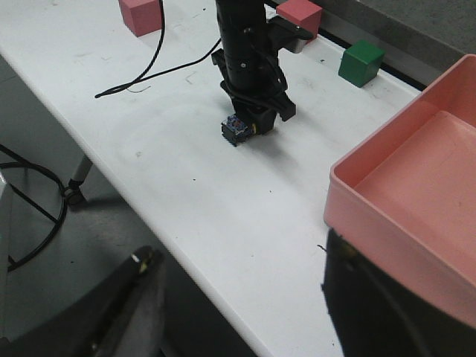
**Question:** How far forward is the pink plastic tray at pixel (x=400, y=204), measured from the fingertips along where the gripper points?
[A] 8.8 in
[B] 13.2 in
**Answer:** [B]

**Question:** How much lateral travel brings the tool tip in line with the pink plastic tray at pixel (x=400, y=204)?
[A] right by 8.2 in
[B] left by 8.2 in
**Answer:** [A]

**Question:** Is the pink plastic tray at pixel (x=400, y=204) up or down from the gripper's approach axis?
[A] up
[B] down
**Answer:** [B]

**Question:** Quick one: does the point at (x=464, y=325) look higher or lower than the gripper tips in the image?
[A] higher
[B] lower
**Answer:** [B]

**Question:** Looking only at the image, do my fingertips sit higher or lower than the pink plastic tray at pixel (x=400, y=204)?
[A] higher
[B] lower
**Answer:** [B]

